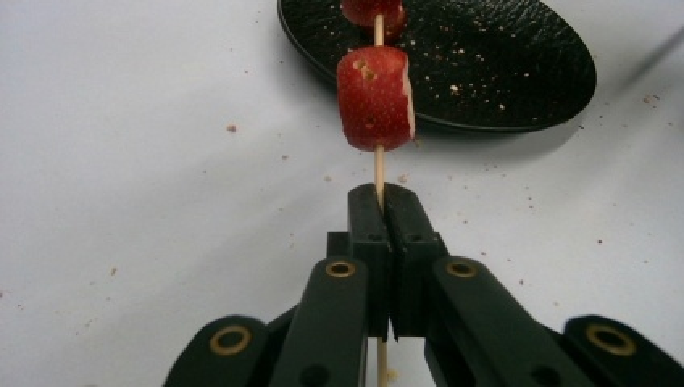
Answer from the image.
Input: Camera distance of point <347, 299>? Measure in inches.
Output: 2.5 inches.
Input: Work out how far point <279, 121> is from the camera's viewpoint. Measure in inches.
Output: 7.3 inches.
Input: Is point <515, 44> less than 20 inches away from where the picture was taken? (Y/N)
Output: Y.
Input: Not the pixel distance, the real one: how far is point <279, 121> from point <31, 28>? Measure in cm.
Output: 15.8 centimeters.
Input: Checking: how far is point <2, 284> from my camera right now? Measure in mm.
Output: 121 millimeters.
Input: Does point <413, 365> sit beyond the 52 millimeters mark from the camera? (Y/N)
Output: Y.
